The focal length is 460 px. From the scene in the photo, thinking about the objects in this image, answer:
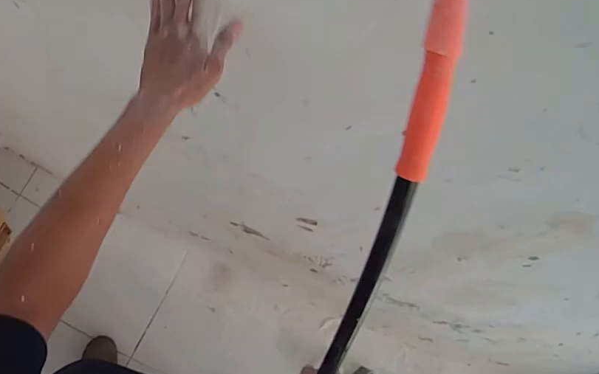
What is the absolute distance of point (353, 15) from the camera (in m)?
0.468

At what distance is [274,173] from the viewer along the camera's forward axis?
0.862 metres

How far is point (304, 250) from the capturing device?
118.0 cm

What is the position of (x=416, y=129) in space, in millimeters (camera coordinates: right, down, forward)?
(93, -41, 350)

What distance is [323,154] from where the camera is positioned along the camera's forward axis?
75.1cm

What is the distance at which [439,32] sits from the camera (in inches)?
12.28

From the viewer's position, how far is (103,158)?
1.331ft

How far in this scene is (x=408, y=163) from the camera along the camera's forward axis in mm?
363

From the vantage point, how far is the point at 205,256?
4.949 feet

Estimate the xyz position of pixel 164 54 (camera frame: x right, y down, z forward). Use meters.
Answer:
(-0.149, -0.147, 0.475)

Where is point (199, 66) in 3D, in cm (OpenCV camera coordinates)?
(-10.8, -13.1, 47.6)

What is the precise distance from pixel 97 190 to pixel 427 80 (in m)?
0.311

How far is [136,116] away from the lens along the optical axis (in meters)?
0.436
